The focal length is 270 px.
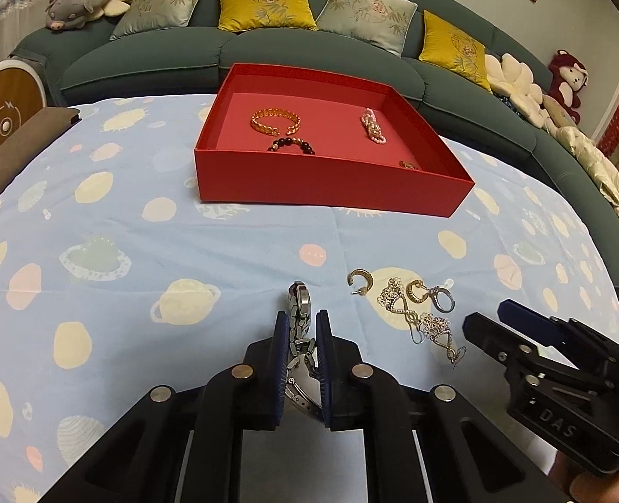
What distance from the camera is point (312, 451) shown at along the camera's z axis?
0.369 feet

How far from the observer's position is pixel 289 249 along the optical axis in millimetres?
187

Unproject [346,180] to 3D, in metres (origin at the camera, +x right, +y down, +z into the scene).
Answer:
(0.028, -0.053, 0.194)

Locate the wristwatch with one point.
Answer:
(300,305)

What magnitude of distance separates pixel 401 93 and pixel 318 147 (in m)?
0.712

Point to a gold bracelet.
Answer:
(276, 121)

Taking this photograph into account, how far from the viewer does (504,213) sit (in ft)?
0.941

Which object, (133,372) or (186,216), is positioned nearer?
(133,372)

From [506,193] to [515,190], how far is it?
47 mm

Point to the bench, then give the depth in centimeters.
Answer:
(152,62), 59.3 centimeters

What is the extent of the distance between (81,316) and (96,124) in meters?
0.291

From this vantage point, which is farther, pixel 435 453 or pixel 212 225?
pixel 212 225

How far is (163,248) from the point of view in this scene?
16.7 centimetres

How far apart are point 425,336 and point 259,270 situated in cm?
12.2

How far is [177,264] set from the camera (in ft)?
0.531

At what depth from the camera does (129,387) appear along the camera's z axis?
0.110 metres

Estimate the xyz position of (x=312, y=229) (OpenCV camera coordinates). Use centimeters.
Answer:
(0.2, -1.7, 20.2)

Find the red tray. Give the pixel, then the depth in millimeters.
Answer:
(325, 185), 197 millimeters

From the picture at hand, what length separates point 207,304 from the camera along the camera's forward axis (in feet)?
0.495

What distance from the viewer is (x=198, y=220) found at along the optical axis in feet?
0.613

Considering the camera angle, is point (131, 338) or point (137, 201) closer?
point (131, 338)
